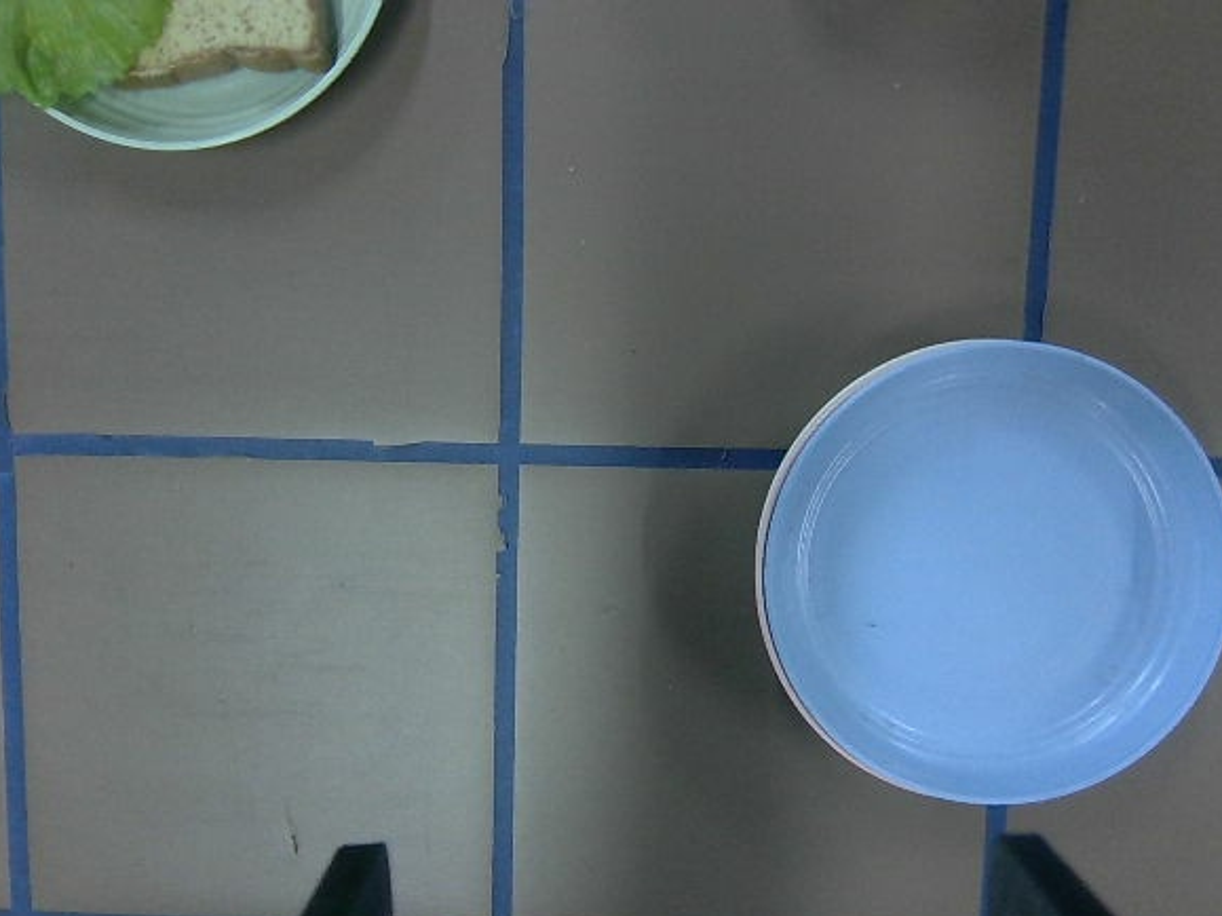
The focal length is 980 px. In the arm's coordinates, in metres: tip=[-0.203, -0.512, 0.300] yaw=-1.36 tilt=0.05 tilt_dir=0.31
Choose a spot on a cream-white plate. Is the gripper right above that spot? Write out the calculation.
Cream-white plate: pixel (233, 106)
Where the gripper would land: (642, 591)
Error right in the image: about -0.180 m
Error up in the image: about 0.225 m
Image right, in the arm's axes = (cos(yaw), sin(yaw)) = (cos(-1.36), sin(-1.36)) = (0.209, -0.978)
Image up, in the arm's axes = (-sin(yaw), cos(yaw)) = (0.978, 0.209)
Move = error right * image right + error up * image up = -0.180 * (0.209, -0.978) + 0.225 * (0.978, 0.209) = (0.182, 0.223) m
Target = tip + move = (-0.203, -0.512) + (0.182, 0.223) = (-0.021, -0.289) m
Distance to move = sqrt(0.182^2 + 0.223^2) = 0.288 m
Lined up (within 0.02 m)? 0.288 >= 0.02, so no
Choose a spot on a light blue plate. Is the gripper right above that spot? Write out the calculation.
Light blue plate: pixel (997, 543)
Where the gripper would land: (642, 591)
Error right in the image: about 0.167 m
Error up in the image: about 0.021 m
Image right, in the arm's axes = (cos(yaw), sin(yaw)) = (cos(-1.36), sin(-1.36)) = (0.209, -0.978)
Image up, in the arm's axes = (-sin(yaw), cos(yaw)) = (0.978, 0.209)
Move = error right * image right + error up * image up = 0.167 * (0.209, -0.978) + 0.021 * (0.978, 0.209) = (0.055, -0.159) m
Target = tip + move = (-0.203, -0.512) + (0.055, -0.159) = (-0.148, -0.671) m
Distance to move = sqrt(0.055^2 + (-0.159)^2) = 0.168 m
Lined up (within 0.02 m)? 0.168 >= 0.02, so no
